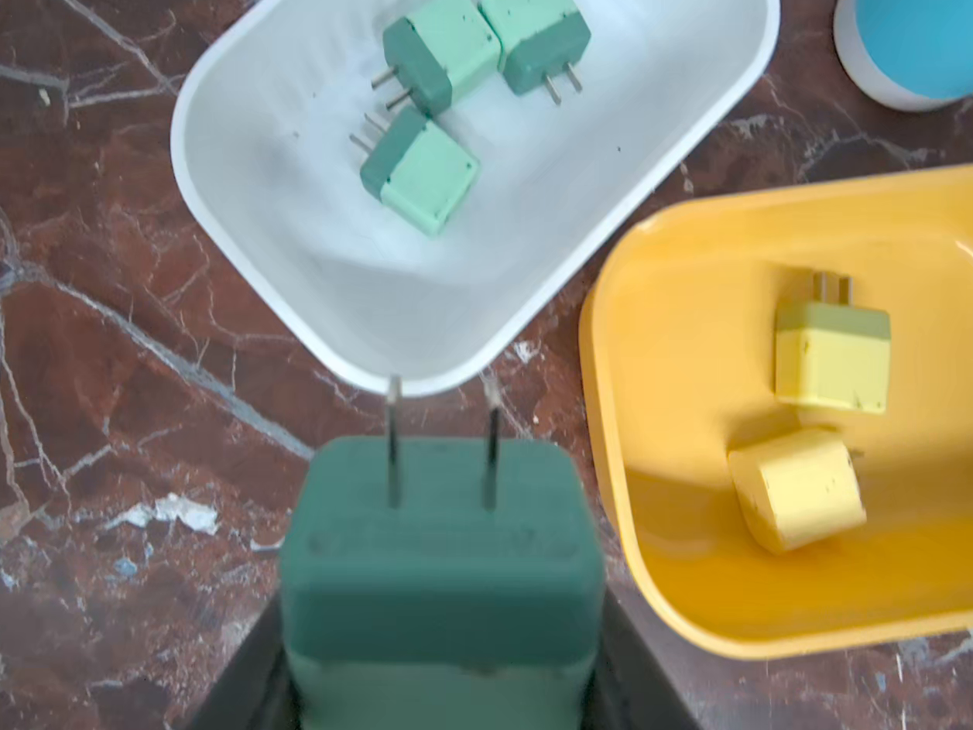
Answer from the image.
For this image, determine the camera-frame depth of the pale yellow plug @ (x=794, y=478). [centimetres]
It's about 23.4 cm away.
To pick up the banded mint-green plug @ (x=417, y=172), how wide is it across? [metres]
Looks like 0.046 m.
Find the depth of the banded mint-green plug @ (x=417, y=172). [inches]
Roughly 9.6 in.
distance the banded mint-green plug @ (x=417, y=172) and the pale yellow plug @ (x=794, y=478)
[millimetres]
About 215 mm apart.
